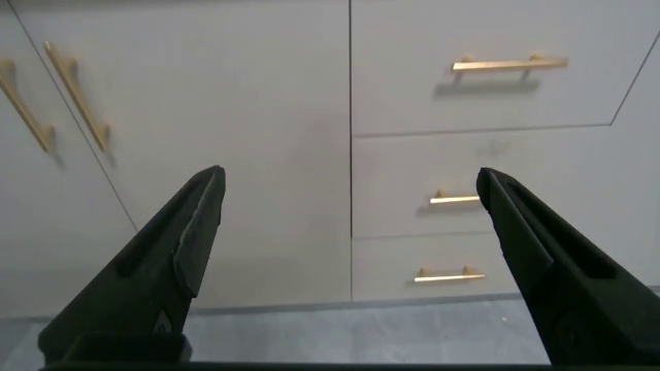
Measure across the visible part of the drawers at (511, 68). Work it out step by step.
Real size ≈ 38.0 cm
Opposite edges: (353, 68), (638, 68)
Size in pixels = 638 − 353 = 285 px
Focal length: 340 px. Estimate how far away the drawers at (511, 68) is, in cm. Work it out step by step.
Distance from the camera = focal length × real size / size in pixels = 340 × 38.0 / 285 = 45.3 cm
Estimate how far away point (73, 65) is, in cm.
41.6
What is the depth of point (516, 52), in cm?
42.7
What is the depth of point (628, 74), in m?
0.452
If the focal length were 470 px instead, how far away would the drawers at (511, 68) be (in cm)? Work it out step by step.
Distance from the camera = focal length × real size / size in pixels = 470 × 38.0 / 285 = 62.7 cm
